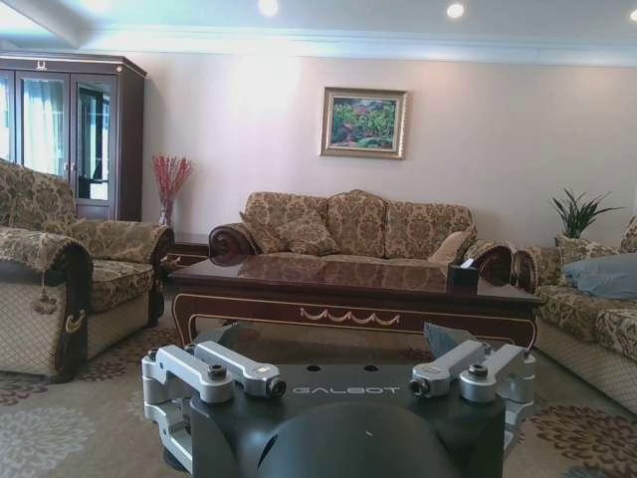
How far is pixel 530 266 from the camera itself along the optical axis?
2.586 metres

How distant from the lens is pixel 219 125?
385.4cm

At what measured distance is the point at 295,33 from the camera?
3.715 m

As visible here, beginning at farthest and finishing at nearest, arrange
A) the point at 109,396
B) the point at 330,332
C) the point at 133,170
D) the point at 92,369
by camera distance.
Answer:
1. the point at 133,170
2. the point at 330,332
3. the point at 92,369
4. the point at 109,396

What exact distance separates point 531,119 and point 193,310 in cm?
351.3

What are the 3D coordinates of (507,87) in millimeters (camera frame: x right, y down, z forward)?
(1821, -1456, 3642)

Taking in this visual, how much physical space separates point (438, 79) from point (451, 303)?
2.713m

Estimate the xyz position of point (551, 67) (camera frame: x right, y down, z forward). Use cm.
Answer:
(222.6, -163.2, 360.9)

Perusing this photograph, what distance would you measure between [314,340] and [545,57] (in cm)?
338.5

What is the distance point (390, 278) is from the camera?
2.017m

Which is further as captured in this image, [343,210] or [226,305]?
[343,210]

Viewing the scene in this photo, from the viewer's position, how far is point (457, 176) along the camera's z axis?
373.7 centimetres

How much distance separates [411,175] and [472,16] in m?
1.454

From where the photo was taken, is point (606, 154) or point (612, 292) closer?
point (612, 292)

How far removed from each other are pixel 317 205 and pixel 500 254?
157.1 centimetres

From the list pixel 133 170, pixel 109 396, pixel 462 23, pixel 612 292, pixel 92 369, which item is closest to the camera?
pixel 109 396

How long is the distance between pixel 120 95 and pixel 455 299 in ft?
10.935

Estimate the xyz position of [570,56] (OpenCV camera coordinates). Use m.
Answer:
(2.394, -1.728, 3.595)

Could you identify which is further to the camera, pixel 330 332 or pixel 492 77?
pixel 492 77

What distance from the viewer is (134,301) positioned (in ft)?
7.521

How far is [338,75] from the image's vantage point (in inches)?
146.96

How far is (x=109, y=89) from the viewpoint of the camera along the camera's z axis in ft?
11.394

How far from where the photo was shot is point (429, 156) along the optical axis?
374.0 cm
